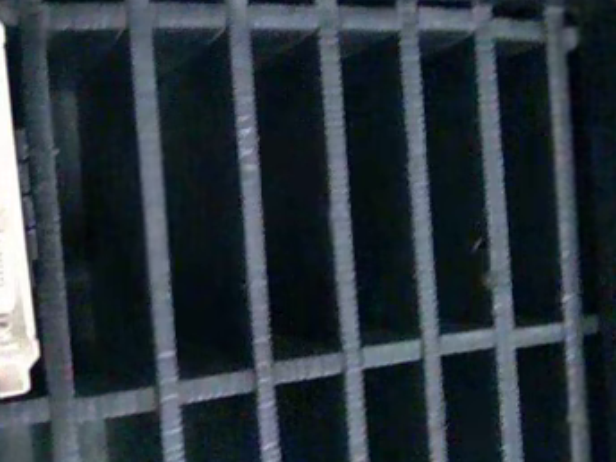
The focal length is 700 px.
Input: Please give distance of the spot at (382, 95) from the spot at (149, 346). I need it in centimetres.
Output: 14.7
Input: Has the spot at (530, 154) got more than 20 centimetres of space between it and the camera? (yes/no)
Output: Yes.
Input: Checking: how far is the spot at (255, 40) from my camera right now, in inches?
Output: 11.2
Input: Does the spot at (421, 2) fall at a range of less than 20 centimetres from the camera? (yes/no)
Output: No.
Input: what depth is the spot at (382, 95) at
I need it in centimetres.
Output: 31.3
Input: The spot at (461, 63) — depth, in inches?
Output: 12.8
